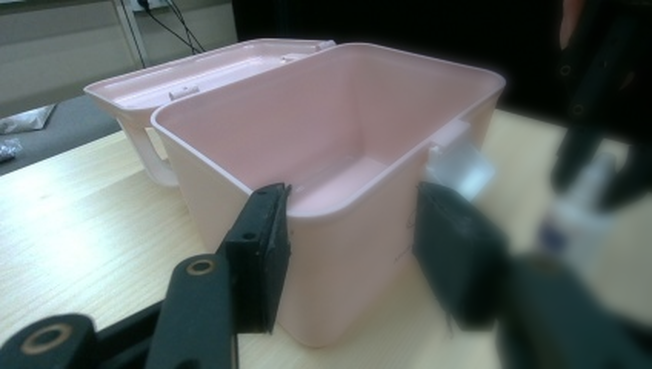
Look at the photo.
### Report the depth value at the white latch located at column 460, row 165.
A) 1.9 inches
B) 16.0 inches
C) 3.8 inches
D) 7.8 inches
D

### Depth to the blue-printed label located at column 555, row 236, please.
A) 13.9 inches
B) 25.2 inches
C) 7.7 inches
C

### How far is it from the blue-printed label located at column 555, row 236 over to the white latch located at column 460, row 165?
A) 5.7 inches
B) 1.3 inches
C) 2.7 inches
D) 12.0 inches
C

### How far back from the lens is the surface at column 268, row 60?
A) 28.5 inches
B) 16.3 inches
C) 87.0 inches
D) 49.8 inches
B

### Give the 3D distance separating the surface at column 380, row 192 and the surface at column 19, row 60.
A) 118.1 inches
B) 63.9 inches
B

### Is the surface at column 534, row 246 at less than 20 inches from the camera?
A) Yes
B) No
A

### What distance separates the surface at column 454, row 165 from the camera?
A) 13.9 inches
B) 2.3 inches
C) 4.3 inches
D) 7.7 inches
D

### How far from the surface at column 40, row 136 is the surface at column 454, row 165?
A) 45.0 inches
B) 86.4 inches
B

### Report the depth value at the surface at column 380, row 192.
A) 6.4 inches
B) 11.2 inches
A

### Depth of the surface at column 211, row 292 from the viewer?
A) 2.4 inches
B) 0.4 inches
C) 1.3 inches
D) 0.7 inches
A

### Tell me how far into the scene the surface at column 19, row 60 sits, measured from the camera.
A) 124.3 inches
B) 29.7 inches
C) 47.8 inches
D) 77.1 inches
C

